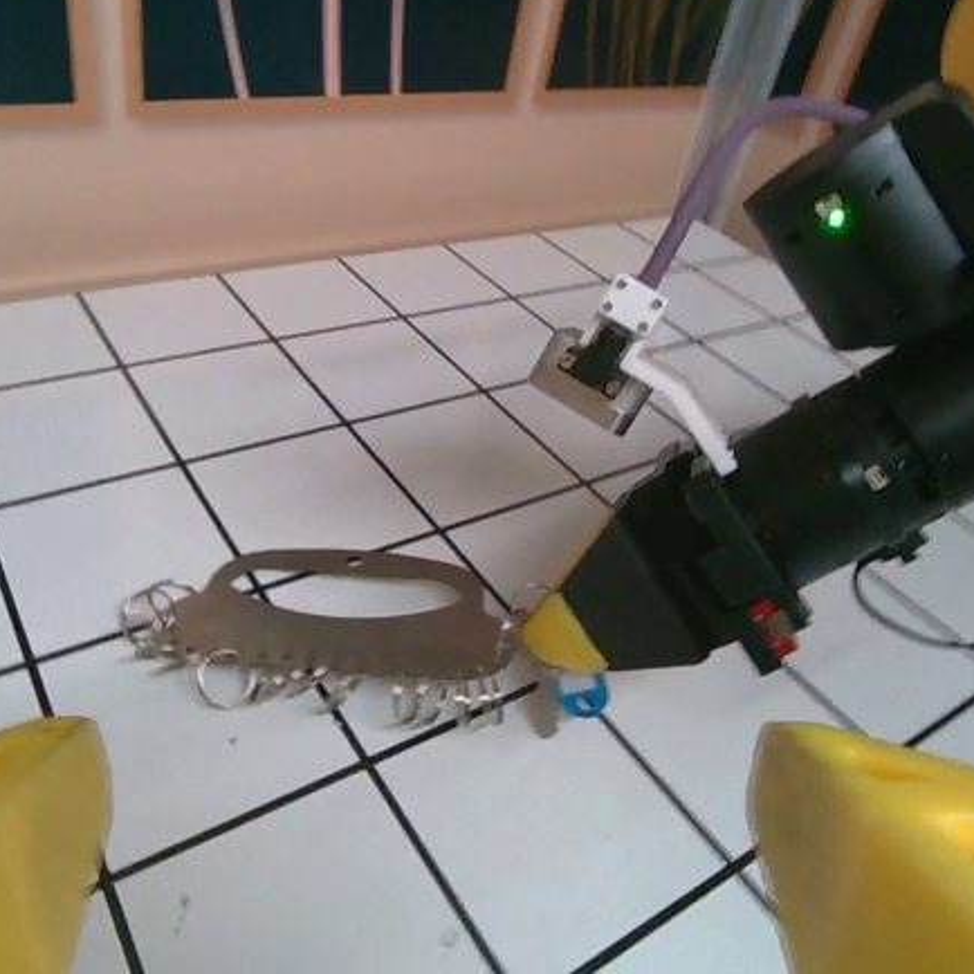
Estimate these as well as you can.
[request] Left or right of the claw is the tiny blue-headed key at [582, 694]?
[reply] right
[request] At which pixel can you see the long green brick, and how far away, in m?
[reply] not in the image
